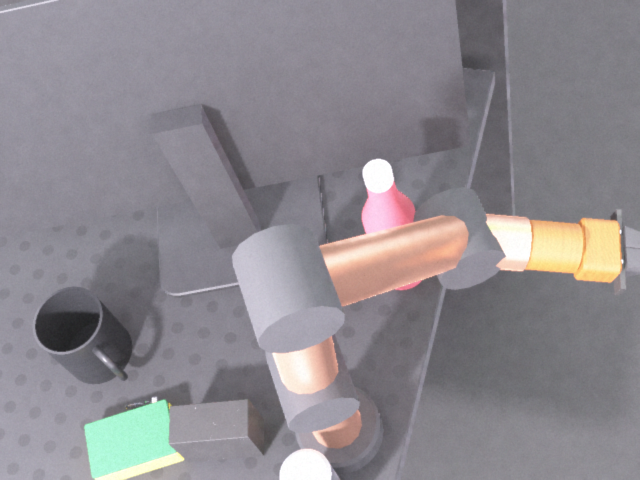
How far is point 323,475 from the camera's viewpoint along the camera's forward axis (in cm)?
104.8

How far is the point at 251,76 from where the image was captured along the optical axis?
107.7 centimetres

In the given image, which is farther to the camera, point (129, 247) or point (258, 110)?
point (129, 247)

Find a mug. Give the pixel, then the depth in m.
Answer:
(74,327), 1.313 m

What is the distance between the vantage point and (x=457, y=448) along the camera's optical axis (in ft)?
5.853

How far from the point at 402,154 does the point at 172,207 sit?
0.330 m

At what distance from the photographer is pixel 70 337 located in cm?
131.5

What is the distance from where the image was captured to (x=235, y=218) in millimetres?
1273

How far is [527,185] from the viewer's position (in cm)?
199.1

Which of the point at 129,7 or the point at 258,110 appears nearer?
the point at 129,7

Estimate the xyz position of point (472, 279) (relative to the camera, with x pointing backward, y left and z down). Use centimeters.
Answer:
(-110.6, -16.2, 4.2)

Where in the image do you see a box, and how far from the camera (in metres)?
(216,430), 1.153 metres

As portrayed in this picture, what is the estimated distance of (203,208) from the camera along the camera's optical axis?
1.244 meters

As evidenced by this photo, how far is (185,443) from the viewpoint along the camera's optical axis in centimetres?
115.6

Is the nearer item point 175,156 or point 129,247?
point 175,156

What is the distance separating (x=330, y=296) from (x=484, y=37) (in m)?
0.657

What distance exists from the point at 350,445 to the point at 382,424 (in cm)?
5.3

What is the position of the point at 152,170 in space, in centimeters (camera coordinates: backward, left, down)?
(-120.9, 19.4, -8.1)

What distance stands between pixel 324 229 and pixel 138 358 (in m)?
0.283
